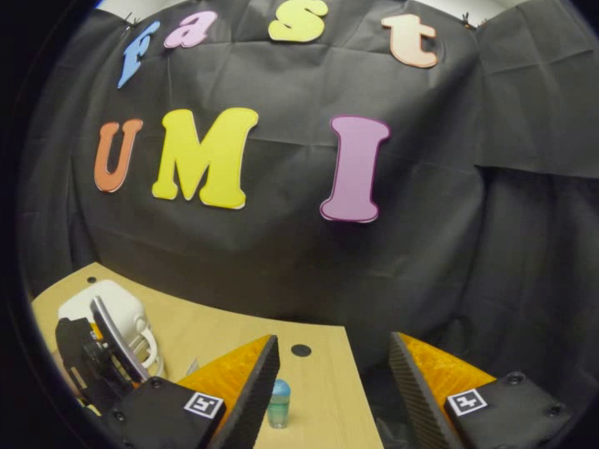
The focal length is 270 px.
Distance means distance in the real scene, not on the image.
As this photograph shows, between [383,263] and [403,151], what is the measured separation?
1.230ft

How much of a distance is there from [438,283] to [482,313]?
0.193 m

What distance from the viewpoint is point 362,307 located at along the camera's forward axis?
2.579 ft

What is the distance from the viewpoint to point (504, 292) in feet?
2.018

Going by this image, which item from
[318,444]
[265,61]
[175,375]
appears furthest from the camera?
[265,61]

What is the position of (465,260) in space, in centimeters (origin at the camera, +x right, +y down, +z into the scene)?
(52.7, 12.4, 75.2)

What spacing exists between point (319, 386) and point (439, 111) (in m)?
0.918

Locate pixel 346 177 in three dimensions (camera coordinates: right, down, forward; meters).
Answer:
(0.126, -0.147, 0.725)

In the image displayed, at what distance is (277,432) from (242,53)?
1.102 m

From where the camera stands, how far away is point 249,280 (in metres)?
0.797

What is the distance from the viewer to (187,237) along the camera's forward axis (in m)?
0.781

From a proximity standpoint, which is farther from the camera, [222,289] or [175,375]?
[222,289]

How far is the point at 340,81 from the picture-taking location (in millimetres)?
692

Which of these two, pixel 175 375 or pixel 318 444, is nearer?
pixel 318 444

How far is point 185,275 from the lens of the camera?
810mm

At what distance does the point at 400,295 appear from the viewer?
30.40 inches

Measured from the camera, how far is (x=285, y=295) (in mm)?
797
